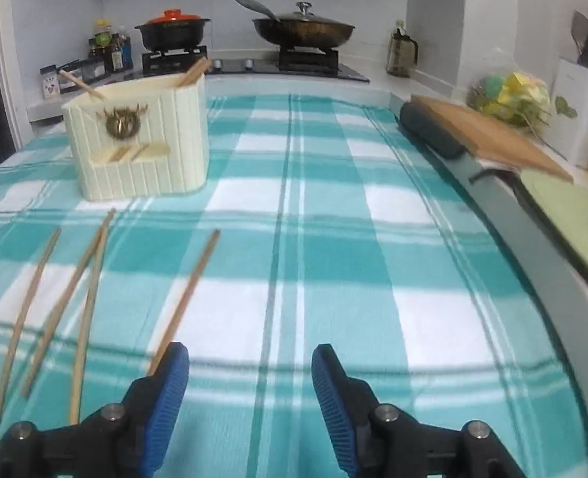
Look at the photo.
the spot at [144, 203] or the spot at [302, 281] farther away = spot at [144, 203]
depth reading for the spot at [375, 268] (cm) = 26.9
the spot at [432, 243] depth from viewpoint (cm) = 30.7
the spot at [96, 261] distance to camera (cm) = 24.1
